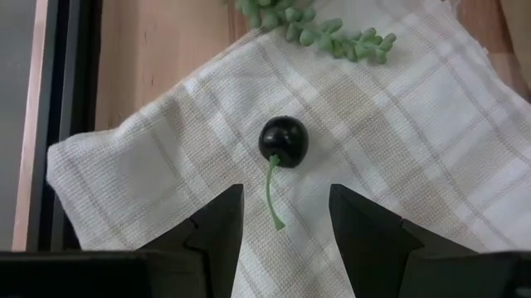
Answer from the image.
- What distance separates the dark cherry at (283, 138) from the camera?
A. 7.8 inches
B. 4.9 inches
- B.
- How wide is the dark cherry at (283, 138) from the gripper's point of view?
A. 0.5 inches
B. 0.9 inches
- B.
